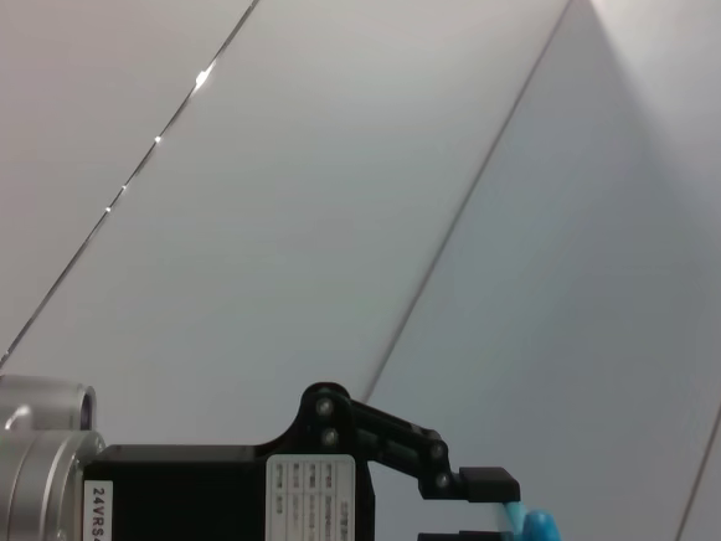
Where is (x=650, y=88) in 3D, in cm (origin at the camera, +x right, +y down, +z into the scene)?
(32.5, -20.3, 84.9)

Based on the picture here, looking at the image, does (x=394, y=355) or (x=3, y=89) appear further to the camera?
(x=394, y=355)

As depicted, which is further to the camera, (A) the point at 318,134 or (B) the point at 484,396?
(A) the point at 318,134

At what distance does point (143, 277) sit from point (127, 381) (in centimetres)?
10.4

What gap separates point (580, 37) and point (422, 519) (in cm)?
66.8

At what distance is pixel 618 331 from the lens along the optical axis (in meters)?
0.687

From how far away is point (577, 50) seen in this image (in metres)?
1.002

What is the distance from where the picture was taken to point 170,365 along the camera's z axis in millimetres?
760

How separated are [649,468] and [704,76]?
443 millimetres

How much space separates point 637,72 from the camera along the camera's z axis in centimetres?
88.4

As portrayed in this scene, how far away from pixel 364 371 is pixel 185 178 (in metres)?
0.297

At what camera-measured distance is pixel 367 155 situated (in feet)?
2.953

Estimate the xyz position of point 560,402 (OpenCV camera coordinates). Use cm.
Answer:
(18.2, 12.1, 68.5)

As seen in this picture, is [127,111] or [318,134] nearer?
[127,111]

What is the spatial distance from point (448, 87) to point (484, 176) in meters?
0.123

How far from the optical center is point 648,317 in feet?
2.217

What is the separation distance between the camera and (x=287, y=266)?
834 millimetres

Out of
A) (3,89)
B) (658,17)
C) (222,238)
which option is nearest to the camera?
(3,89)

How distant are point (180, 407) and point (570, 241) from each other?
0.440 metres

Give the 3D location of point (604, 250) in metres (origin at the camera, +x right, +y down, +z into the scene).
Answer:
(0.245, -0.021, 0.757)

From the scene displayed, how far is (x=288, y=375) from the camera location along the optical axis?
824mm

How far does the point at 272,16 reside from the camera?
85.3 centimetres

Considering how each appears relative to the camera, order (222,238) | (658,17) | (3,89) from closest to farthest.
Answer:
(3,89)
(222,238)
(658,17)
